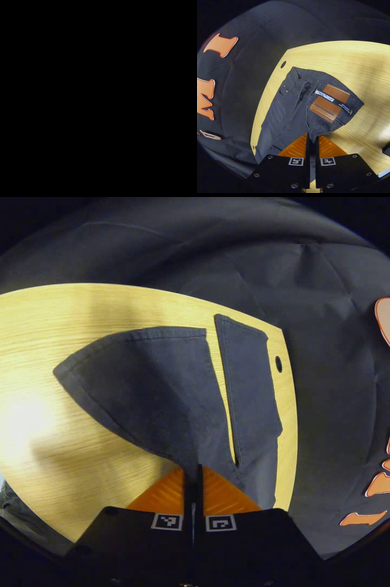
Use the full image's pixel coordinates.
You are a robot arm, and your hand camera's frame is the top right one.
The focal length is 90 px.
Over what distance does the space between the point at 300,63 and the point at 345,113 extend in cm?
28.0

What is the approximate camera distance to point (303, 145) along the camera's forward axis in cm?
9.4

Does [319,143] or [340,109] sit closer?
[319,143]

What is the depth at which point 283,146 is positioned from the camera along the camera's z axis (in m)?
0.200

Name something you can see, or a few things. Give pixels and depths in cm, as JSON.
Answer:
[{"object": "waist", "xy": [299, 80], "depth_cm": 23.2}]

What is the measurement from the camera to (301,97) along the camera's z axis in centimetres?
20.5

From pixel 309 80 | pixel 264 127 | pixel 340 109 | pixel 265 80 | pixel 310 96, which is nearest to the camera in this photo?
pixel 340 109

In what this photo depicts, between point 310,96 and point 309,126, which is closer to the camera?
point 309,126

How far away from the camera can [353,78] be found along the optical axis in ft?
0.463

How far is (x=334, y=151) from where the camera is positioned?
0.070 metres

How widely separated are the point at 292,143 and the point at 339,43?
0.324 metres

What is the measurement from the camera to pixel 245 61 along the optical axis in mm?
417

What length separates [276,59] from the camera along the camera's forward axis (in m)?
0.537

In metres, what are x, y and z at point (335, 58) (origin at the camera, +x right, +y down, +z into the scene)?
(0.111, -0.120, 0.192)

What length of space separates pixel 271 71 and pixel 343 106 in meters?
0.542

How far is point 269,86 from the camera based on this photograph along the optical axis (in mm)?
501

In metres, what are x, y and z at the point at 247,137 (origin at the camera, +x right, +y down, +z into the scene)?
(-0.480, 0.435, 0.657)

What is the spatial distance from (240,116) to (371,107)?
2.363ft
